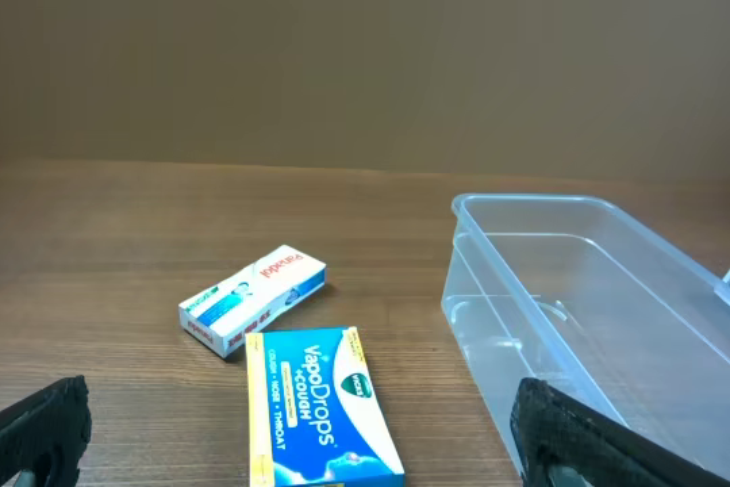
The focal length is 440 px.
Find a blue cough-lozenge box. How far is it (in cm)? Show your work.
Position in the image: (319, 434)
Opposite edges: (249, 410), (379, 406)
Span in the image = √((379 - 249)² + (410 - 406)²) = 130 px
Physical span ≈ 7.5 cm
Distance = focal length × physical span / span in the image = 440 × 7.5 / 130 = 25.4 cm
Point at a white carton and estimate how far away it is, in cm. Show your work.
Position in the image: (229, 311)
Opposite edges: (237, 273), (272, 320)
Span in the image = √((272 - 237)² + (320 - 273)²) = 59 px
Physical span ≈ 4.7 cm
Distance = focal length × physical span / span in the image = 440 × 4.7 / 59 = 35.1 cm
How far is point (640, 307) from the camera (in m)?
0.304
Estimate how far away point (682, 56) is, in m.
0.543
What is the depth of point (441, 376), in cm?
31.7
